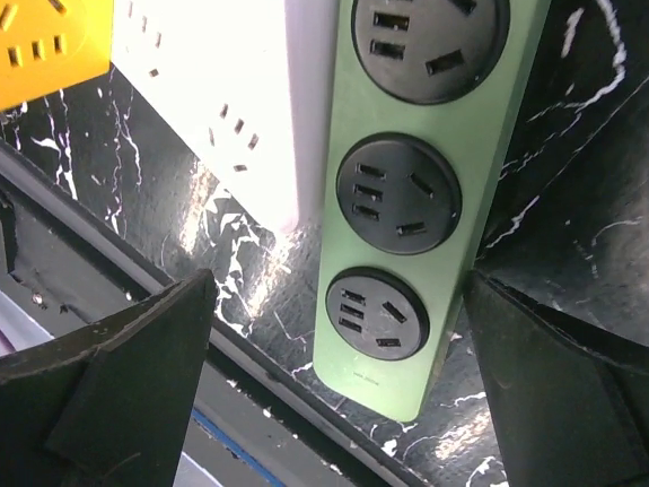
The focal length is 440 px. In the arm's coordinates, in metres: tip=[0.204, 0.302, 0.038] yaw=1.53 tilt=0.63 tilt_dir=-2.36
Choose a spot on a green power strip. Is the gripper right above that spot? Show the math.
Green power strip: at (413, 171)
Spot straight below the gripper: (338, 278)
Offset right in the image ≈ 0.025 m
Offset up in the image ≈ 0.044 m
Image right, in the arm's axes = (cos(yaw), sin(yaw)) = (cos(1.53), sin(1.53)) = (0.041, 0.999)
Image up, in the arm's axes = (-sin(yaw), cos(yaw)) = (-0.999, 0.041)
Move = offset right · image right + offset up · image up = 0.025 · (0.041, 0.999) + 0.044 · (-0.999, 0.041) = (-0.043, 0.027) m
Goal = tip + move = (0.204, 0.302) + (-0.043, 0.027) = (0.161, 0.329) m
Distance to move = √((-0.043)² + 0.027²) = 0.051 m
Lined up (within 0.02 m)? 0.051 ≥ 0.02, so no
